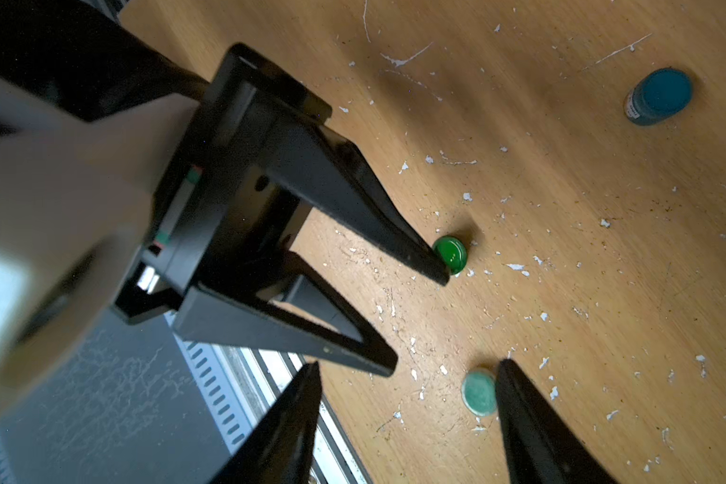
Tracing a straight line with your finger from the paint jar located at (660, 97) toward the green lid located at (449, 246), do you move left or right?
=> Left
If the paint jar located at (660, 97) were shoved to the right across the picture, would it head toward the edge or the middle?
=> The edge
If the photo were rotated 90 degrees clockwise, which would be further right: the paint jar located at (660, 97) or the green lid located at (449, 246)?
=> The paint jar
